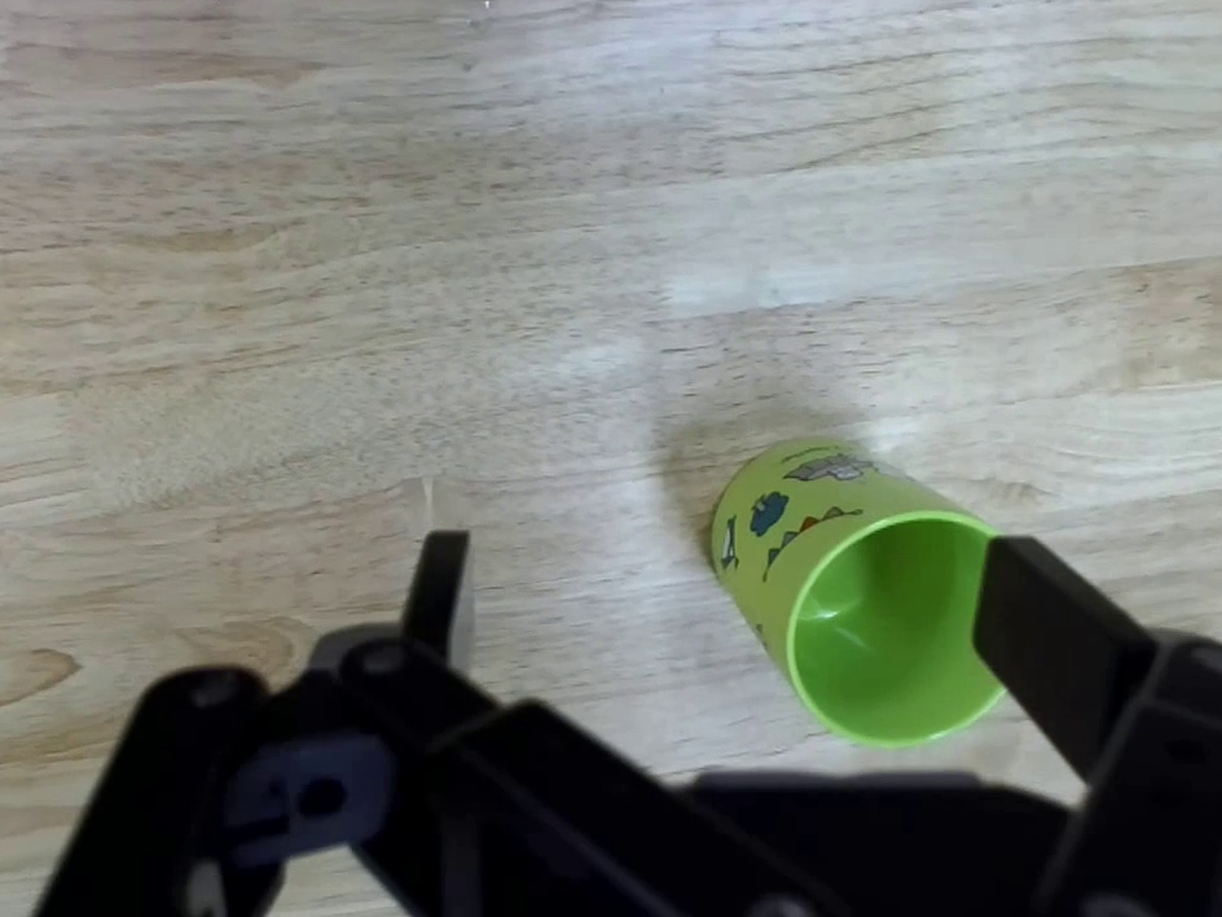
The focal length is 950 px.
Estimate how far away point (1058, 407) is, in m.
0.400
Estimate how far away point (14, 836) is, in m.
0.400
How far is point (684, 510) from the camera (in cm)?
39.4
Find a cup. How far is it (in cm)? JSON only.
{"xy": [851, 582], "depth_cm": 40.1}
